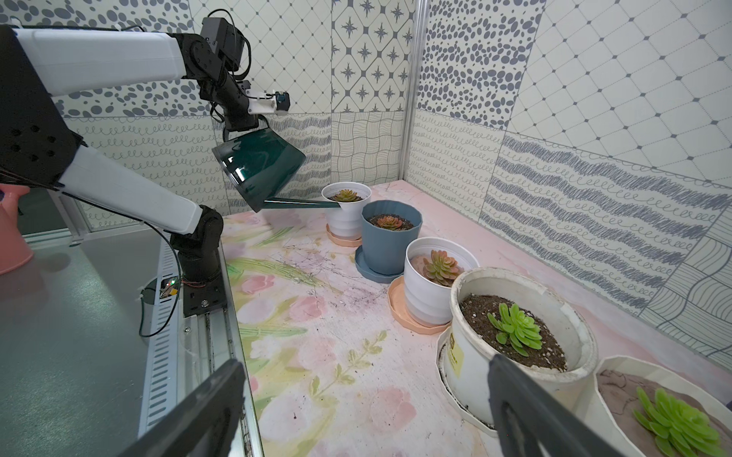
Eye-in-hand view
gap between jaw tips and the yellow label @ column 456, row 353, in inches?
That's about 12.3 inches.
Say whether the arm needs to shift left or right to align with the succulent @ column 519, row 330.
Right for the succulent @ column 519, row 330.
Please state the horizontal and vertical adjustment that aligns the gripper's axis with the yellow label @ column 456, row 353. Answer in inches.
It's 5.0 inches to the right and 8.7 inches down in the gripper's frame.
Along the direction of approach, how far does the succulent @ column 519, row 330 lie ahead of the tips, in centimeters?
The succulent @ column 519, row 330 is 17.3 centimeters ahead.
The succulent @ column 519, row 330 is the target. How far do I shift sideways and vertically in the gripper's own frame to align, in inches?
The alignment correction needed for the succulent @ column 519, row 330 in the gripper's own frame is 7.8 inches to the right and 6.7 inches down.
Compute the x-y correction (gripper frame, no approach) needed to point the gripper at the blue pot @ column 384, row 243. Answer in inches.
The sideways and vertical offset from the gripper's axis to the blue pot @ column 384, row 243 is 1.7 inches to the right and 7.2 inches down.
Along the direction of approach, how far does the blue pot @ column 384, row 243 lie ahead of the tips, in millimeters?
394 millimeters in the pointing direction.
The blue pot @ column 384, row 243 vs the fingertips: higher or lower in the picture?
In the picture, the blue pot @ column 384, row 243 appears higher than the fingertips.
